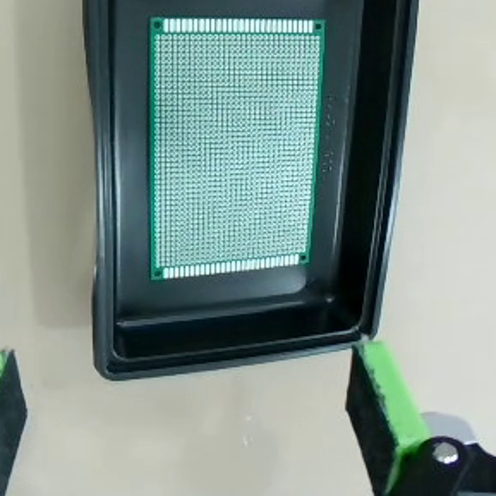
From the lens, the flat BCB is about 0.272 m away.
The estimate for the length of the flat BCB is 0.117 m.
